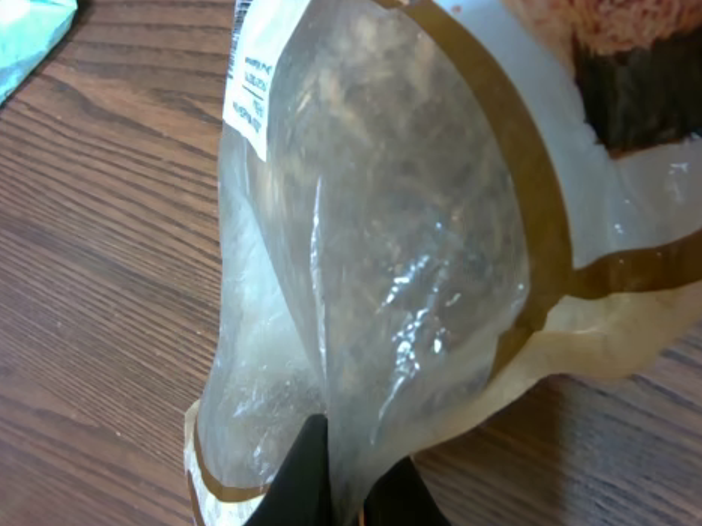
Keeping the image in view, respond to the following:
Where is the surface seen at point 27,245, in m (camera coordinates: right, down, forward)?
(-0.152, -0.008, 0.231)

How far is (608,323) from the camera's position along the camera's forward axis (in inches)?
4.60

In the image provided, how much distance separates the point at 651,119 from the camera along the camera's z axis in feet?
0.343

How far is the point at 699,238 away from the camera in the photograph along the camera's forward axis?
0.350ft

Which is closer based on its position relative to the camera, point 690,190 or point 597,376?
point 690,190

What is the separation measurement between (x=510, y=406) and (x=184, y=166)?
5.34 inches

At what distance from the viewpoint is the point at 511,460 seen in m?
0.146

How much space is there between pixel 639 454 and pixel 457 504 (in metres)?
0.059

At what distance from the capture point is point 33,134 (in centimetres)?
20.9

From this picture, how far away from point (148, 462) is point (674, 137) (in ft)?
0.791

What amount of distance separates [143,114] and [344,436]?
14.9cm

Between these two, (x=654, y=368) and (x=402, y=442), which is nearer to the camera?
(x=402, y=442)

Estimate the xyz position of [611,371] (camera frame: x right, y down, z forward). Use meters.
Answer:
(0.068, 0.029, 0.126)

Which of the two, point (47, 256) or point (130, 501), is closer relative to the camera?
point (47, 256)

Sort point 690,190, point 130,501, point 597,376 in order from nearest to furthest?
point 690,190, point 597,376, point 130,501

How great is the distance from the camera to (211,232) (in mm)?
178

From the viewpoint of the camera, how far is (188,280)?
18.9cm

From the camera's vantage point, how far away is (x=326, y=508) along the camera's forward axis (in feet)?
0.221

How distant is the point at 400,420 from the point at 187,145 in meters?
0.130

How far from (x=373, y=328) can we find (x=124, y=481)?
21.7cm

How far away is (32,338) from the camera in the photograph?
0.818ft

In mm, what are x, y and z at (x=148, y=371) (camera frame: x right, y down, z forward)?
(-88, 47, 214)

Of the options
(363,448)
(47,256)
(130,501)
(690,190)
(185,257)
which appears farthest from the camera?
(130,501)
